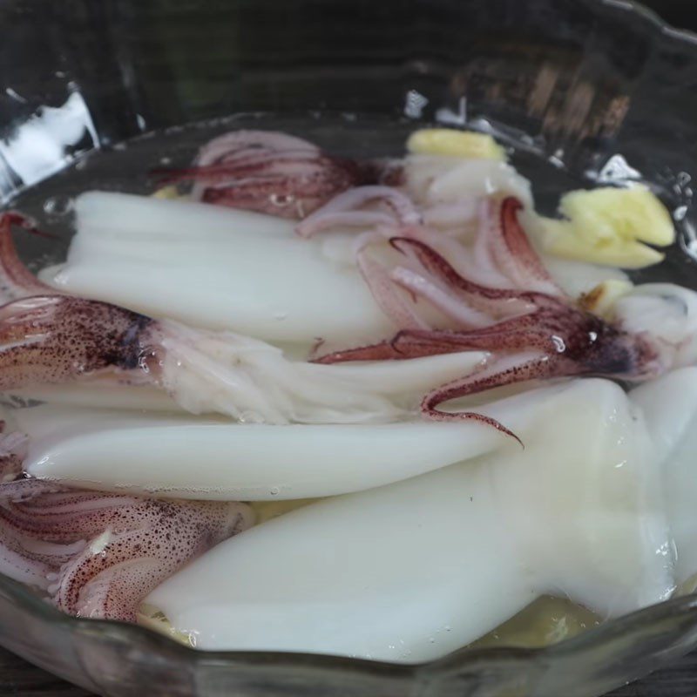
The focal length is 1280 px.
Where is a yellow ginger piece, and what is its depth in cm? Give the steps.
Position in the image: (611, 227)
Opposite edges: (543, 229), (672, 226)
Span in the image = √((672 - 543)² + (229 - 226)²) = 129 px
Real span ≈ 3.8 cm
Distance = focal length · real span / span in the image = 1280 · 3.8 / 129 = 37.7 cm
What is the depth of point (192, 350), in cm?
30.8
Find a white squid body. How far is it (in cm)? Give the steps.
Position in the image: (237, 270)
Opposite edges: (45, 270), (620, 274)
Span in the image = √((620 - 45)² + (274 - 270)²) = 575 px
Real span ≈ 15.1 cm
Distance = focal length · real span / span in the image = 1280 · 15.1 / 575 = 33.6 cm
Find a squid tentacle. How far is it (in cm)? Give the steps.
Position in the image: (270, 174)
Opposite edges: (155, 171), (378, 176)
Span in the image = √((378 - 155)² + (176 - 171)²) = 223 px
Real span ≈ 6.5 cm
Distance = focal length · real span / span in the image = 1280 · 6.5 / 223 = 37.3 cm
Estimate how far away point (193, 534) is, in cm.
29.3
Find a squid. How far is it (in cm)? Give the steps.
Position in the image: (465, 537)
Opposite edges: (178, 629), (692, 468)
Span in the image = √((692 - 178)² + (629 - 468)²) = 539 px
Real span ≈ 12.3 cm
Distance = focal length · real span / span in the image = 1280 · 12.3 / 539 = 29.2 cm
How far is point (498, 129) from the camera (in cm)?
41.6
